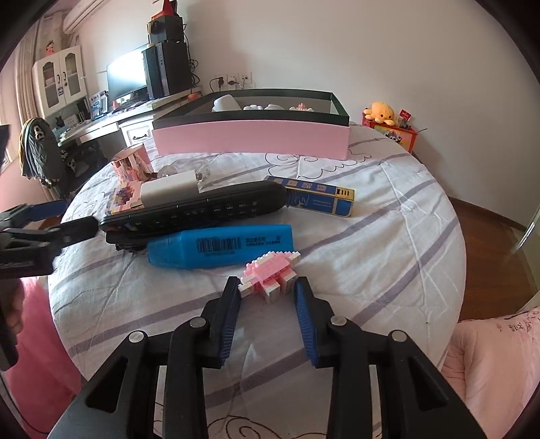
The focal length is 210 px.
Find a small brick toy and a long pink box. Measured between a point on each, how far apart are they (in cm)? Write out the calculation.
Small brick toy: pixel (269, 275), depth ~ 10.9 cm
Long pink box: pixel (312, 139), depth ~ 23.4 cm
Offset across the image ~ 14.7 cm
Depth offset = 23.4 - 10.9 = 12.5 cm
Distance = sqrt(offset across the image**2 + depth offset**2) = sqrt(14.7**2 + 12.5**2) = 19.3 cm
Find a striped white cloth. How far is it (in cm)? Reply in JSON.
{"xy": [388, 265], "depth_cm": 12.6}
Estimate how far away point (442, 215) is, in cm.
16.0
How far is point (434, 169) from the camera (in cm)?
116.6
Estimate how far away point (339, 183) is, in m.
0.200
